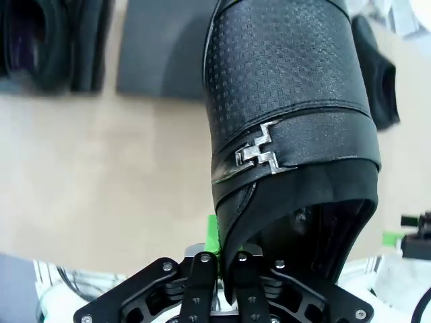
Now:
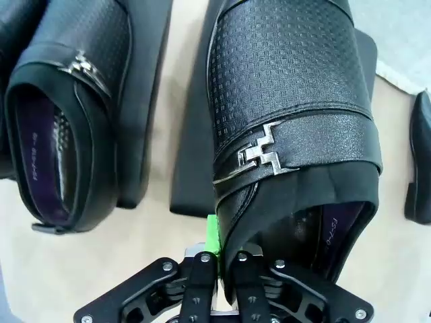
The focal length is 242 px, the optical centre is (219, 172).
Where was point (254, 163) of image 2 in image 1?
moved
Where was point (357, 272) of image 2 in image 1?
hidden
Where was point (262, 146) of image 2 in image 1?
moved
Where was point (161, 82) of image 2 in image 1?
[112, 19]
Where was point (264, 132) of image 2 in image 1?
moved
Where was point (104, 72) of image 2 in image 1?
out of view
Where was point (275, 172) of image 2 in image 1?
moved
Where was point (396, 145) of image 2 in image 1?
hidden
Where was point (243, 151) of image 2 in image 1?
moved
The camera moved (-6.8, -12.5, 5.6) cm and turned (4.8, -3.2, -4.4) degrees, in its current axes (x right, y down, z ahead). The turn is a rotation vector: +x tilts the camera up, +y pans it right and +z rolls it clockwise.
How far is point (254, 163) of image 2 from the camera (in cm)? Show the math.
Same point in image 1: it moved, so can't triangulate
Depth by eye ≈ 10.0 cm
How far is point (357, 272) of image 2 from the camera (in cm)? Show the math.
Same point in image 1: hidden, so can't triangulate
Depth by eye ≈ 36.3 cm
